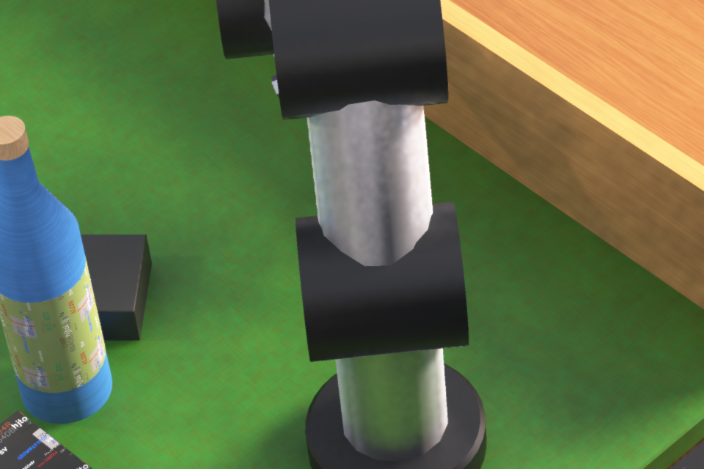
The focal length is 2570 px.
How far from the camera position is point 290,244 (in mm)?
2216

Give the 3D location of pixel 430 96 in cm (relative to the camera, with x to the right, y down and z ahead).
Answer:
(5.5, -9.7, 180.4)

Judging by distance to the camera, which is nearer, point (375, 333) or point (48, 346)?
point (375, 333)

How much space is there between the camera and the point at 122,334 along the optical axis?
7.045 feet

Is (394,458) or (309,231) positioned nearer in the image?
(309,231)

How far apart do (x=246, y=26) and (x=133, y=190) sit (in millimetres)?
419

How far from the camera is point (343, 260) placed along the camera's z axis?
6.107 feet

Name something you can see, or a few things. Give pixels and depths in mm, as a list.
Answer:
- bottle [46,293]: 1983 mm

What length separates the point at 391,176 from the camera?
1832 mm

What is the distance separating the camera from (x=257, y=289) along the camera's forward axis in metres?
2.18

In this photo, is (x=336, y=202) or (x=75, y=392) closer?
(x=336, y=202)

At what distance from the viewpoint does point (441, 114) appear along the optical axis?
2.29 m

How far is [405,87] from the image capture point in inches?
70.54

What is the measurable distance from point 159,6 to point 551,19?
126.4 cm

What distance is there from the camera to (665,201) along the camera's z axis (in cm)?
208.5

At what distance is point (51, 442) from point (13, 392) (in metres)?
0.13

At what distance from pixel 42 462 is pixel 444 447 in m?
0.31

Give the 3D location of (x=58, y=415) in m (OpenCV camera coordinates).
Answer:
(-0.239, 0.147, 2.089)
